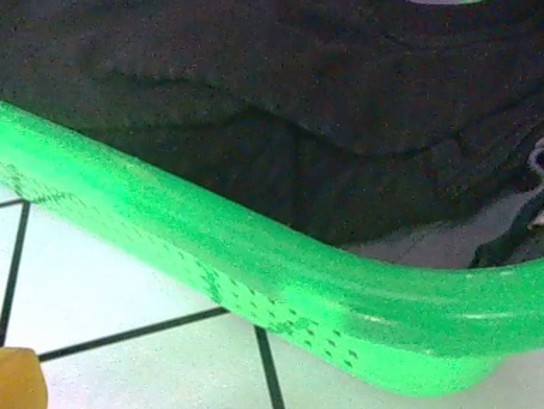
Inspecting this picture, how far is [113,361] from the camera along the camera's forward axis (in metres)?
0.21

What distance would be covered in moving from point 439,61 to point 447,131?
0.120 feet

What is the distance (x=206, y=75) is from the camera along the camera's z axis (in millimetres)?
216

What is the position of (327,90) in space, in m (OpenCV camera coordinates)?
(0.021, -0.043, 0.208)

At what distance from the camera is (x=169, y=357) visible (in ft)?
0.69

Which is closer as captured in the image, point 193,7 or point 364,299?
point 364,299

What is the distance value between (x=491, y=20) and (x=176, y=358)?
0.19 metres

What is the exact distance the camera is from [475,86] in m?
0.21

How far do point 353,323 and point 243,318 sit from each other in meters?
0.11

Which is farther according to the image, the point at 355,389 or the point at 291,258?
the point at 355,389

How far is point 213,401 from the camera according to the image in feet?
0.64

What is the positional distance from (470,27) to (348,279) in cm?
17.5

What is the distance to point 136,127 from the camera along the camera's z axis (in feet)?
0.71

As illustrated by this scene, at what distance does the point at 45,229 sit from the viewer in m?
0.27

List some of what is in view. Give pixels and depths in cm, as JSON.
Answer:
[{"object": "black t-shirt", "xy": [220, 37], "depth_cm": 22.9}]

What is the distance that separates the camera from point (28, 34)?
25.4 cm

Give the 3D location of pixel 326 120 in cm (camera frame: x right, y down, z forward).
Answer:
(2.0, -3.1, 20.2)

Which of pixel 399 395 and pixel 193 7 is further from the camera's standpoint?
pixel 193 7
